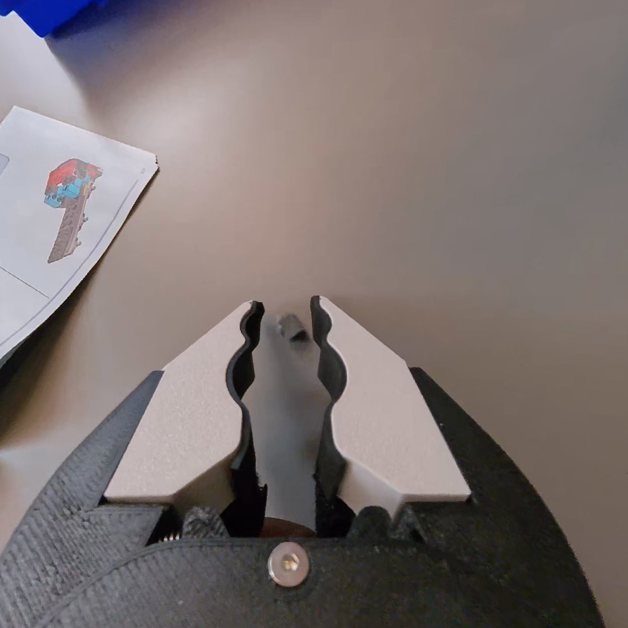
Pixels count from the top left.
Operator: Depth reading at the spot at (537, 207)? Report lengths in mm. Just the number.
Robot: 156
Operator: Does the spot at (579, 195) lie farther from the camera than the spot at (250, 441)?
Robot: Yes.
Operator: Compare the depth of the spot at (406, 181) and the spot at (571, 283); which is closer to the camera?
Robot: spot at (571, 283)
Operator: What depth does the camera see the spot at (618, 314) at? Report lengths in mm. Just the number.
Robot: 139
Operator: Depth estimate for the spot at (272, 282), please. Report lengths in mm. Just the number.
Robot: 162
